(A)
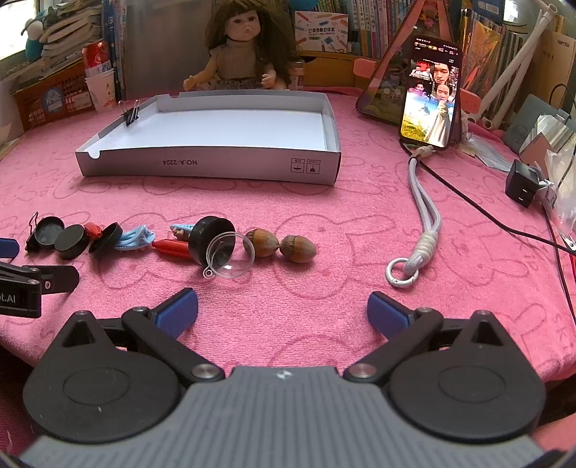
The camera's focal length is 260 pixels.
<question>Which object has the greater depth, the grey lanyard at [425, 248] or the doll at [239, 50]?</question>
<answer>The doll.</answer>
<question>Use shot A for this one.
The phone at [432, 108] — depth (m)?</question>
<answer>0.309 metres.</answer>
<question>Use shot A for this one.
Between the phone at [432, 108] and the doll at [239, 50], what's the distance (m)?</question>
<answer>0.365 metres.</answer>
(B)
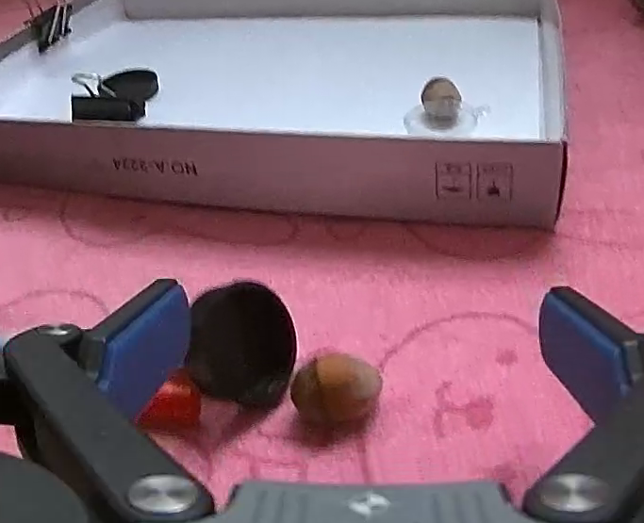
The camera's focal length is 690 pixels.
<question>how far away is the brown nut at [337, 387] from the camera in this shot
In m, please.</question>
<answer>0.177 metres.</answer>
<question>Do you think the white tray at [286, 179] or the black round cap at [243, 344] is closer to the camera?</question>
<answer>The black round cap.</answer>
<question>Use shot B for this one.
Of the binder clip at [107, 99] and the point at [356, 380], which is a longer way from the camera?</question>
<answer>The binder clip at [107, 99].</answer>
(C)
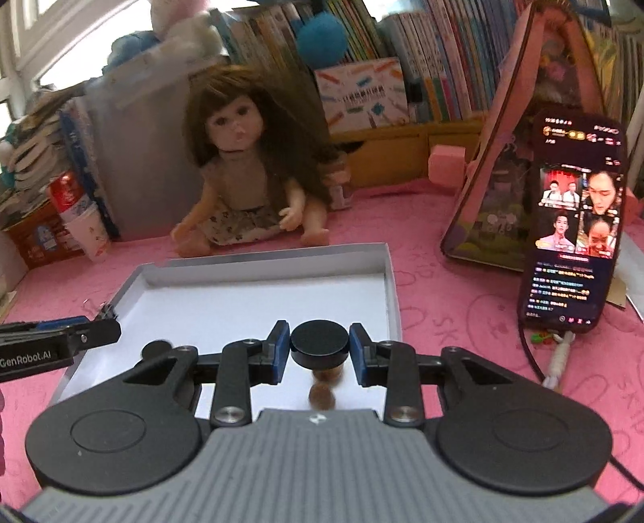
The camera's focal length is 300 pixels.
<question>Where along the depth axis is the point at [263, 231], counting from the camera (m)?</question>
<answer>0.373 metres.</answer>
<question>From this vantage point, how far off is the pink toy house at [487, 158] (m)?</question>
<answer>0.204 metres.</answer>
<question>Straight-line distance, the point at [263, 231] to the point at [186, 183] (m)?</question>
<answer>0.181 metres.</answer>
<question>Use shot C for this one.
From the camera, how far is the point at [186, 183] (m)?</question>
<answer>0.443 metres.</answer>
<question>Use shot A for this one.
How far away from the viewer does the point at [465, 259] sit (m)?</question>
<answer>0.186 metres.</answer>
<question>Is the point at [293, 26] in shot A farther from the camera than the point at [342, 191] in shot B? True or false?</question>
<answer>True.</answer>
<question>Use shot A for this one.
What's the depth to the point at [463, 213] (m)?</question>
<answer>0.232 metres.</answer>
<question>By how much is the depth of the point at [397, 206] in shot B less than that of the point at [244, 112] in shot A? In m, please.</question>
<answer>0.151 metres.</answer>
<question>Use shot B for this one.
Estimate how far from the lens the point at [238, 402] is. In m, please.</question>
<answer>0.191 metres.</answer>
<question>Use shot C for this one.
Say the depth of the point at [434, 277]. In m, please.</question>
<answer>0.272 metres.</answer>
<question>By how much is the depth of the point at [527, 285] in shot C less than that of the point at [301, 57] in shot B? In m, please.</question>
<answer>0.195 metres.</answer>
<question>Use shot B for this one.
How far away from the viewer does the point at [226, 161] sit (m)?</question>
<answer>0.256 metres.</answer>
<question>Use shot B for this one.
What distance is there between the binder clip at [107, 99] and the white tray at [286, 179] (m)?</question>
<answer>0.125 metres.</answer>
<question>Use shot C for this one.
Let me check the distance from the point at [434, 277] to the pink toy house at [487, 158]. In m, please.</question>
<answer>0.123 metres.</answer>
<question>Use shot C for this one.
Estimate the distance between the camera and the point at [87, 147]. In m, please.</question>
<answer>0.399 metres.</answer>
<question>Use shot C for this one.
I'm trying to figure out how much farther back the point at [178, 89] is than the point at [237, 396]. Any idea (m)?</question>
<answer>0.307 metres.</answer>
